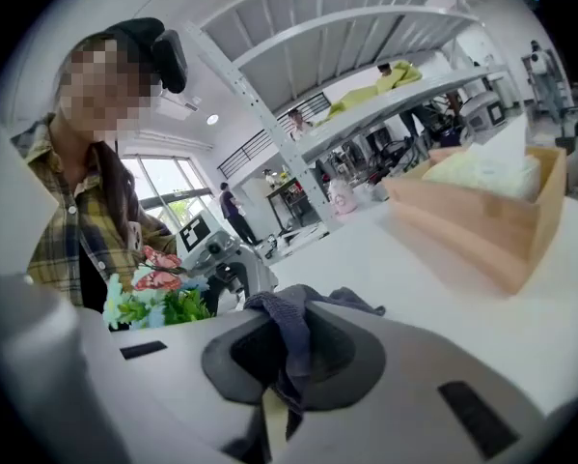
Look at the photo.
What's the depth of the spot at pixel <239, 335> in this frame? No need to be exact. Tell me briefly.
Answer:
64 millimeters or so.
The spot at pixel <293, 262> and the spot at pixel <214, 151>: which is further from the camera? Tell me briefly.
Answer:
The spot at pixel <214, 151>, by depth.
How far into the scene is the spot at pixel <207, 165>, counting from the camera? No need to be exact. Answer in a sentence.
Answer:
It's roughly 6118 millimeters from the lens.
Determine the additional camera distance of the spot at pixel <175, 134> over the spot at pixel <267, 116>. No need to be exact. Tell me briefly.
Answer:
Roughly 3688 millimeters farther from the camera.
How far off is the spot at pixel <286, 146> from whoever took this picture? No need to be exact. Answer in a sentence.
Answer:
Its depth is about 443 millimeters.
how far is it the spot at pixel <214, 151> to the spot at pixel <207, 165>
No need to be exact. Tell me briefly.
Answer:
Around 909 millimeters.
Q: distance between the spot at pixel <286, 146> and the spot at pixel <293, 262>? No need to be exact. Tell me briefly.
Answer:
370 millimeters or so.
